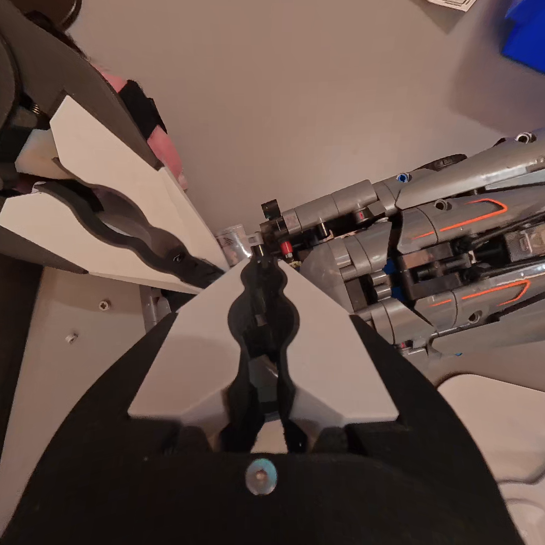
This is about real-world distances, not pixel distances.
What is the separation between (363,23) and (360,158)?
0.337ft

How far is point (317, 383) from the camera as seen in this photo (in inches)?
2.74

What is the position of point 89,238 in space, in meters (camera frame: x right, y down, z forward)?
(-0.088, -0.015, 0.130)

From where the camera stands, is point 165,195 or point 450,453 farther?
point 165,195

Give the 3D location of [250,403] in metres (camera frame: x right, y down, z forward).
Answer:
(-0.013, 0.078, 0.158)

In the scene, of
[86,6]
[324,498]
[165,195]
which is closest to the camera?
[324,498]

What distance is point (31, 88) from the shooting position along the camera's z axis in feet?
0.346

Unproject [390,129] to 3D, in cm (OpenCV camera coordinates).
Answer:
(9.1, -11.0, 22.3)

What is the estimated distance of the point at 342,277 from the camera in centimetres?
14.8

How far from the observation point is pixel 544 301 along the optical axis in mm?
153

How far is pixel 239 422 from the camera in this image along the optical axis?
15.8 cm

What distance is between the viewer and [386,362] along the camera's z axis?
0.077m

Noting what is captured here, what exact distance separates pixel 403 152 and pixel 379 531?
240 millimetres

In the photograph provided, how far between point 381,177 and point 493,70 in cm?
11.7

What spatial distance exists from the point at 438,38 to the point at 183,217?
0.246 m

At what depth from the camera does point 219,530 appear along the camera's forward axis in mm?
41

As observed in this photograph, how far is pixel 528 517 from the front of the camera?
201 millimetres

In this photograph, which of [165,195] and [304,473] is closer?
[304,473]

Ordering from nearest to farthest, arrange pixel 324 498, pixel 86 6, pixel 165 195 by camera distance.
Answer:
pixel 324 498
pixel 165 195
pixel 86 6

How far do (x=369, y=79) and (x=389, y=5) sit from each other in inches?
2.25

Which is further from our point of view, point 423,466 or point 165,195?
point 165,195

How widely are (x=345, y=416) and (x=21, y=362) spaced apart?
0.268m

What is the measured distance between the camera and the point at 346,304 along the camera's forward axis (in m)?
0.147
